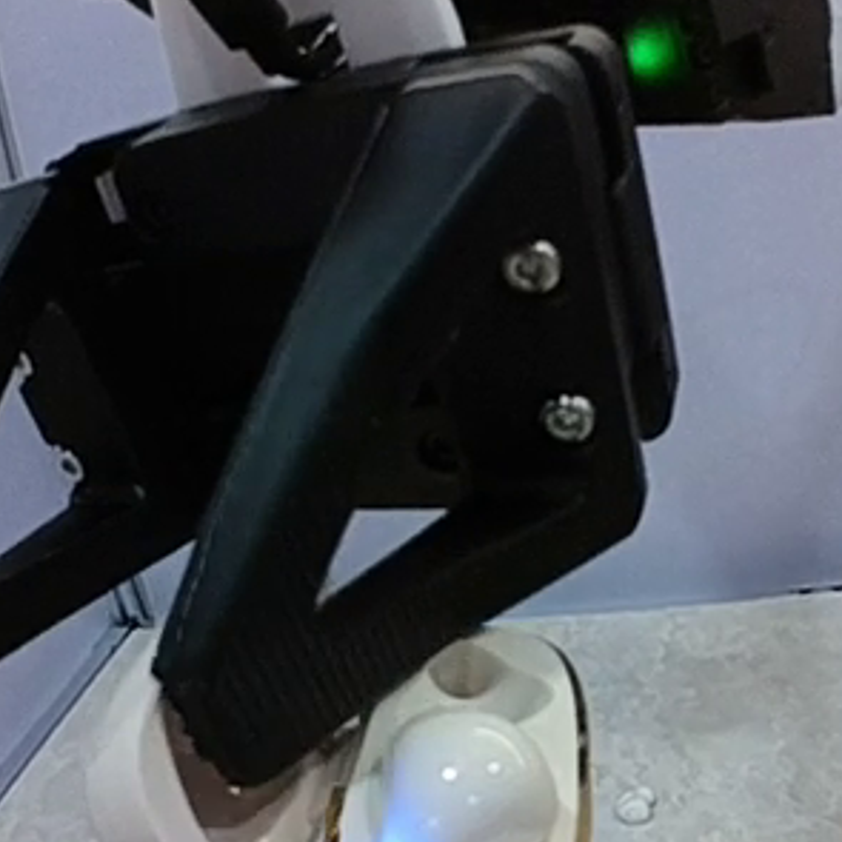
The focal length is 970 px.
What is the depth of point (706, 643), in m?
0.714
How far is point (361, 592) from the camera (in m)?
0.094
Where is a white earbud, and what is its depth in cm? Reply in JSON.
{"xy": [472, 794], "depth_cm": 7.3}
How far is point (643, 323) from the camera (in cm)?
14.0
